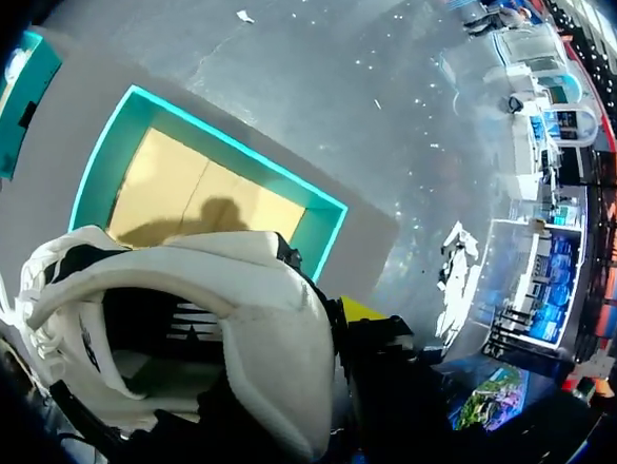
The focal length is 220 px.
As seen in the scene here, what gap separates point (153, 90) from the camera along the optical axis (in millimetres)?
287

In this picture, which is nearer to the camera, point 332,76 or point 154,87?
point 154,87

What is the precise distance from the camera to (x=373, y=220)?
21.37 inches

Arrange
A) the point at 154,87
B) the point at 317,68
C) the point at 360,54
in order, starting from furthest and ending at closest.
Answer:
the point at 360,54 > the point at 317,68 > the point at 154,87

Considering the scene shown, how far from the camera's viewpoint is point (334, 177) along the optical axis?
483 millimetres

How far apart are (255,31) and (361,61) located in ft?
0.976

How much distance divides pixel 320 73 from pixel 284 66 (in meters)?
0.090

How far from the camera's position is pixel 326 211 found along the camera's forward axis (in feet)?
1.220

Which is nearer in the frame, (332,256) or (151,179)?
(151,179)

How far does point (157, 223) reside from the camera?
336 millimetres

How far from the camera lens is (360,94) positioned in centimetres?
48.1

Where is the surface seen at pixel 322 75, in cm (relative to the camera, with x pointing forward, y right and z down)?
(43.0, 2.8, -36.4)

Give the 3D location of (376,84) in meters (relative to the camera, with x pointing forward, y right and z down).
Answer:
(0.498, 0.182, -0.403)

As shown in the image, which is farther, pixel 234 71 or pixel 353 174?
pixel 353 174

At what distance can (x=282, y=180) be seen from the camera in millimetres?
316

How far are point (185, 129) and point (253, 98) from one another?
0.187 m

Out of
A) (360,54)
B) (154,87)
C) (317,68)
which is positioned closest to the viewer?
(154,87)

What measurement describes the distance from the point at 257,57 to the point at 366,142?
0.332m

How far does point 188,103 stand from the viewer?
0.328 m

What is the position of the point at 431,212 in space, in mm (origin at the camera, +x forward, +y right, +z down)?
(718, 440, -66)

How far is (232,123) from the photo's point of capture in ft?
1.226

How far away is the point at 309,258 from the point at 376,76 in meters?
0.528

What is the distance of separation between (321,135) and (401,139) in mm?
272
